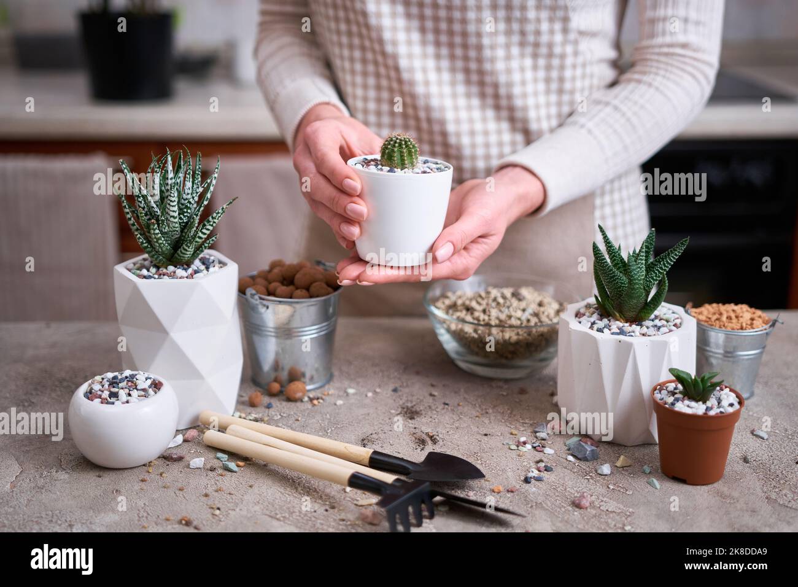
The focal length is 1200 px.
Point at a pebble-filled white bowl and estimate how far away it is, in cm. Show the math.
Location: (124, 428)
Edge pixels: (72, 433), (176, 422)
Apparent size = √((176 − 72)² + (433 − 422)²) = 105 px
Physical size ≈ 7.5 cm
Distance = focal length × physical size / apparent size = 1200 × 7.5 / 105 = 85.7 cm
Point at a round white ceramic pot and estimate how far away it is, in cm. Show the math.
Location: (616, 376)
Edge pixels: (560, 408), (694, 331)
Apparent size = √((694 − 560)² + (408 − 331)²) = 155 px
Physical size ≈ 11.6 cm
Distance = focal length × physical size / apparent size = 1200 × 11.6 / 155 = 89.8 cm
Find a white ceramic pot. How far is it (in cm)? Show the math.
Location: (185, 335)
Edge pixels: (142, 255), (228, 412)
Apparent size = √((228 − 142)² + (412 − 255)²) = 179 px
Physical size ≈ 13.6 cm
Distance = focal length × physical size / apparent size = 1200 × 13.6 / 179 = 91.2 cm
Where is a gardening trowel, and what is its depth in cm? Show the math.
Location: (345, 476)
Edge pixels: (206, 433), (519, 514)
Apparent size = √((519 − 206)² + (514 − 433)²) = 323 px
Physical size ≈ 22.4 cm
Distance = focal length × physical size / apparent size = 1200 × 22.4 / 323 = 83.2 cm
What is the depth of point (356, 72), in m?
1.15
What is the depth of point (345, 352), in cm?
106.8
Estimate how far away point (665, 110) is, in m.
1.06
